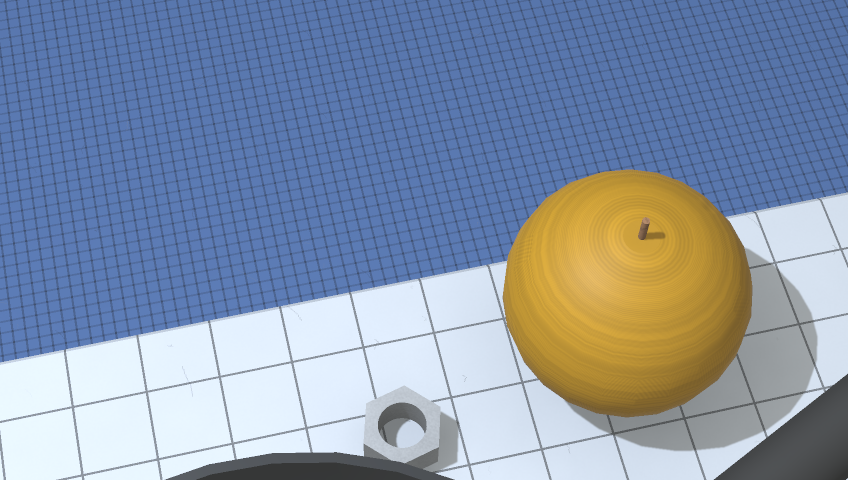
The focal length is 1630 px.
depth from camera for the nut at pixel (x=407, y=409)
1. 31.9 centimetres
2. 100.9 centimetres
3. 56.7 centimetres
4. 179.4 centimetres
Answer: 3. 56.7 centimetres
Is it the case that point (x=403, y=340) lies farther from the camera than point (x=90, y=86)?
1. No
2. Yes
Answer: 1. No
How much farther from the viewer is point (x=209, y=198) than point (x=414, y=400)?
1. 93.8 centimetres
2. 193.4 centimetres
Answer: 1. 93.8 centimetres
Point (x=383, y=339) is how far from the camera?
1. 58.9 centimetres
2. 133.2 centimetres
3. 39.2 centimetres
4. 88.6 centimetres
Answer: 1. 58.9 centimetres
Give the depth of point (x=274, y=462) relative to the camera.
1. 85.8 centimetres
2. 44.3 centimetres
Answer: 2. 44.3 centimetres
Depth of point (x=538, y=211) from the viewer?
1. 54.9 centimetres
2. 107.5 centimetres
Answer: 1. 54.9 centimetres
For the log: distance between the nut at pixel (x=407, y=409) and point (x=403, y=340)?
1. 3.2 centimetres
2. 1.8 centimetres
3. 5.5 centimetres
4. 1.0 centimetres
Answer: 1. 3.2 centimetres
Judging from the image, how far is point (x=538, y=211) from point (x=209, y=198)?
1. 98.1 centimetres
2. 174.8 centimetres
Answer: 1. 98.1 centimetres
